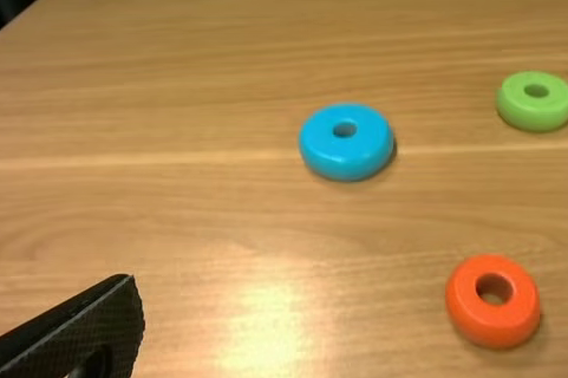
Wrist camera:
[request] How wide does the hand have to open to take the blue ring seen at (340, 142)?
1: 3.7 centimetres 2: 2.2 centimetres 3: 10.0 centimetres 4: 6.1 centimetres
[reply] 4
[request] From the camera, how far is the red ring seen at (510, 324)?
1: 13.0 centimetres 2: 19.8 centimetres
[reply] 2
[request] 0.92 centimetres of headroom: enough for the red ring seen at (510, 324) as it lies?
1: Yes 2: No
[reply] 2
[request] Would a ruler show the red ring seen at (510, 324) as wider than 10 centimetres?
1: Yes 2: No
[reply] 2
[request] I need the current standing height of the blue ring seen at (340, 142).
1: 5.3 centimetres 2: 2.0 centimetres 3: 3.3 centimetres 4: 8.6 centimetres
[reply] 2
